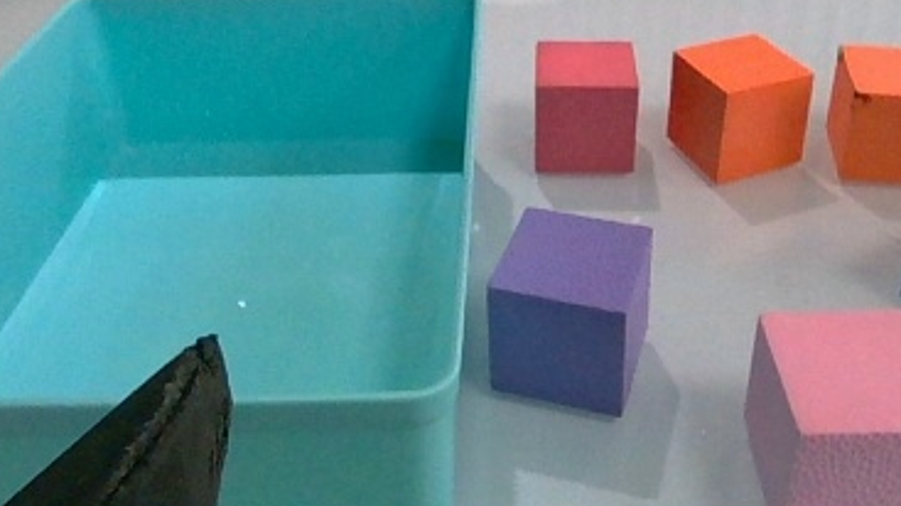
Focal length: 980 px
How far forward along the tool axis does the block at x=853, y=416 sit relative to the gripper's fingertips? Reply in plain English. The approach depth from the fingertips to the block at x=853, y=416 is about 0.164 m.
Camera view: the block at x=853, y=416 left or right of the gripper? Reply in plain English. The lateral correction needed for the block at x=853, y=416 is to the right.
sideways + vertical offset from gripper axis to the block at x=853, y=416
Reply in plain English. Aligning the claw with the block at x=853, y=416 in gripper coordinates takes 0.109 m right and 0.187 m down.
